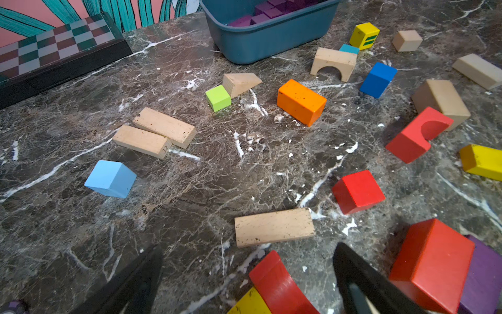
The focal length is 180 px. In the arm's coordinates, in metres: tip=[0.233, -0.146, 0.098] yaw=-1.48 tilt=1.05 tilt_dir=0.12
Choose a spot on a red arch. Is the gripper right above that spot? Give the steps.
Red arch: at (276, 282)
Where the gripper would land: (251, 262)
Gap right in the picture ≈ 0.022 m
Gap up in the picture ≈ -0.015 m
Picture right, in the arm's axes = (cos(yaw), sin(yaw)) = (cos(-1.48), sin(-1.48)) = (0.091, -0.996)
Picture up, in the arm's axes = (-sin(yaw), cos(yaw)) = (0.996, 0.091)
Move = gap right · picture right + gap up · picture up = 0.022 · (0.091, -0.996) + (-0.015) · (0.996, 0.091) = (-0.013, -0.023) m
Goal = tip + move = (0.233, -0.146) + (-0.013, -0.023) = (0.220, -0.169) m
Distance to move = √((-0.013)² + (-0.023)²) = 0.026 m
Lined up (within 0.02 m)? 0.026 ≥ 0.02, so no
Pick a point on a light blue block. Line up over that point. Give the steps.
Light blue block: at (111, 177)
Where the gripper would land: (251, 262)
Gap right in the picture ≈ -0.147 m
Gap up in the picture ≈ 0.072 m
Picture right, in the arm's axes = (cos(yaw), sin(yaw)) = (cos(-1.48), sin(-1.48)) = (0.091, -0.996)
Picture up, in the arm's axes = (-sin(yaw), cos(yaw)) = (0.996, 0.091)
Move = gap right · picture right + gap up · picture up = -0.147 · (0.091, -0.996) + 0.072 · (0.996, 0.091) = (0.058, 0.153) m
Goal = tip + move = (0.233, -0.146) + (0.058, 0.153) = (0.291, 0.007) m
Distance to move = √(0.058² + 0.153²) = 0.164 m
Lined up already (within 0.02 m)? 0.164 ≥ 0.02, so no
